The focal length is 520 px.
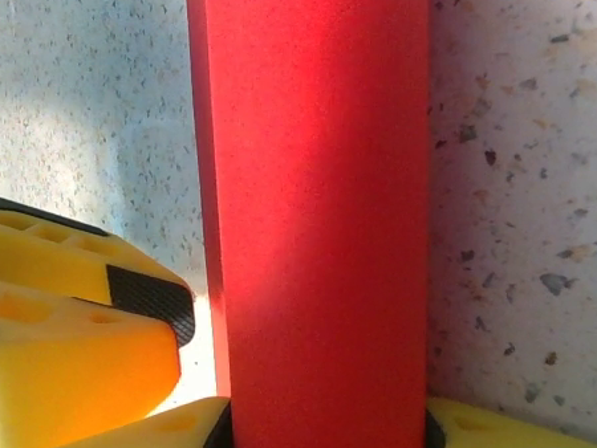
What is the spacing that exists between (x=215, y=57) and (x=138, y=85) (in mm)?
119

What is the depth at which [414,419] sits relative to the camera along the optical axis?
68 mm

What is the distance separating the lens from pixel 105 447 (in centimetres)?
7.2

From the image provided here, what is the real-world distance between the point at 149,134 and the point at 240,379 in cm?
11.9

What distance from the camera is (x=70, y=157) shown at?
22.8 centimetres

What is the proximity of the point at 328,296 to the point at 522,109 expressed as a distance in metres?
0.04

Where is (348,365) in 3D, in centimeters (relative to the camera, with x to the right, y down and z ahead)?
(0.6, 1.7, 6.4)

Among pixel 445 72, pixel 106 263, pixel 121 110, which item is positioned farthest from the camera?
pixel 121 110

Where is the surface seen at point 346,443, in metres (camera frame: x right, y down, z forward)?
(0.006, 0.028, 0.065)

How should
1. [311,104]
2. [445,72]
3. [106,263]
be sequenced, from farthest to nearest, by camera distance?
[106,263], [445,72], [311,104]

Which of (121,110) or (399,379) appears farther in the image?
(121,110)

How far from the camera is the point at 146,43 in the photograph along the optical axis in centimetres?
16.1

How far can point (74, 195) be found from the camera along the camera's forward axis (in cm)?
23.0

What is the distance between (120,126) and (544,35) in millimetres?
149

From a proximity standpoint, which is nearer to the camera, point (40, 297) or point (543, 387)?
point (543, 387)

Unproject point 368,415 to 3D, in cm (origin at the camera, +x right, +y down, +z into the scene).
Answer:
(0.9, 2.4, 6.5)

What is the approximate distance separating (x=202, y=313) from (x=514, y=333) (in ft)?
0.33

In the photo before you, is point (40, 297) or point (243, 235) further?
point (40, 297)

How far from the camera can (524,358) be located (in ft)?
0.26

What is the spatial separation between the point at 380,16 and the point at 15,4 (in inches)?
10.52

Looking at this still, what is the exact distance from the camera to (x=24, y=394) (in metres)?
0.08

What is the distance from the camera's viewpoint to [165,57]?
0.504 ft

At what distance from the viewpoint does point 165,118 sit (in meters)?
0.16
